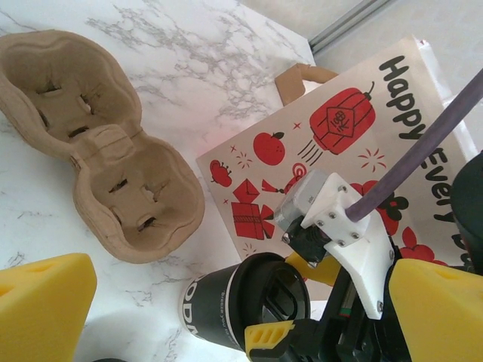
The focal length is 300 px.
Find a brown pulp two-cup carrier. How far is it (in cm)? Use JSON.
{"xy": [113, 173], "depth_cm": 26.8}
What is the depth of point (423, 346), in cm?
8.0
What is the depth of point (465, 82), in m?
0.593
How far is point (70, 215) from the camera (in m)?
0.269
